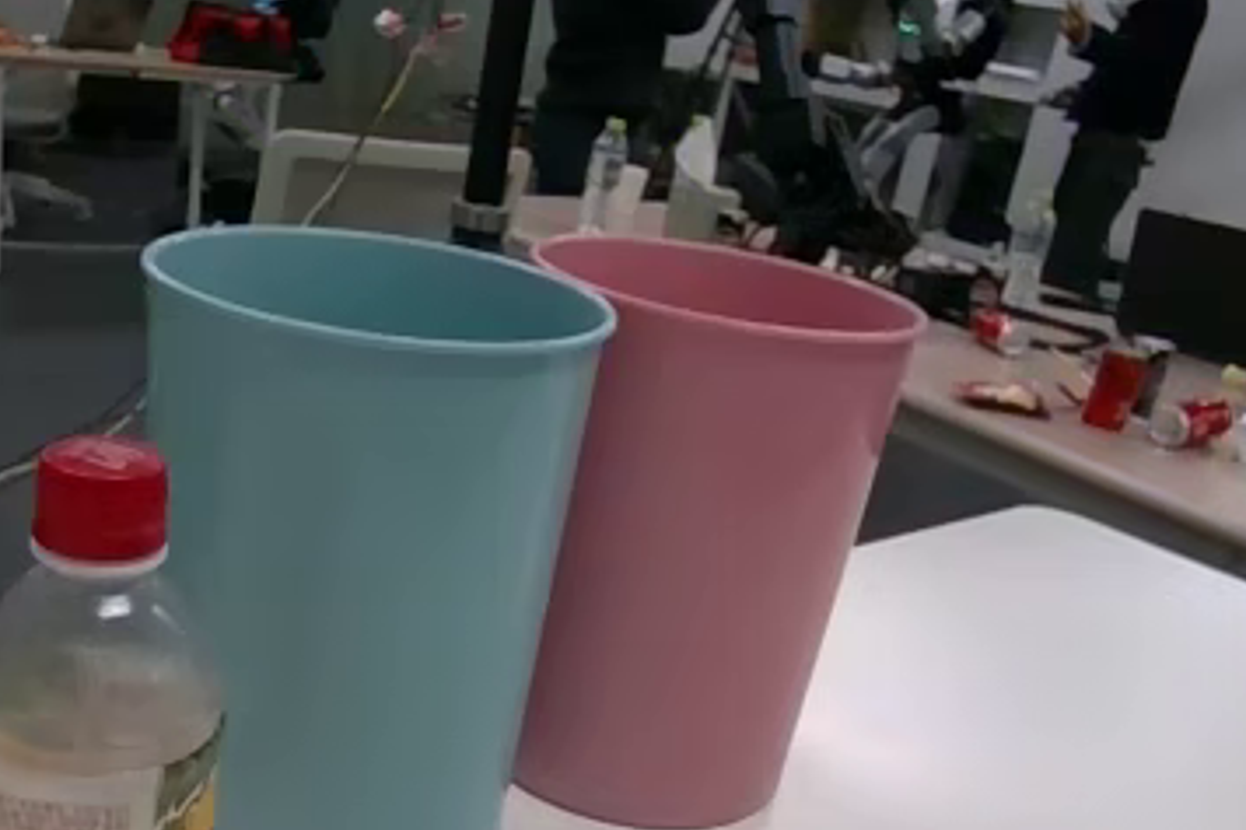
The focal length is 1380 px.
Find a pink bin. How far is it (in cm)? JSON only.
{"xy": [705, 523], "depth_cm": 52.8}
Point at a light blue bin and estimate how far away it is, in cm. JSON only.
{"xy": [372, 551], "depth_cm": 43.7}
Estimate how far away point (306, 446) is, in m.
0.421
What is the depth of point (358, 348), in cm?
40.5
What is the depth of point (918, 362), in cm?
198.1
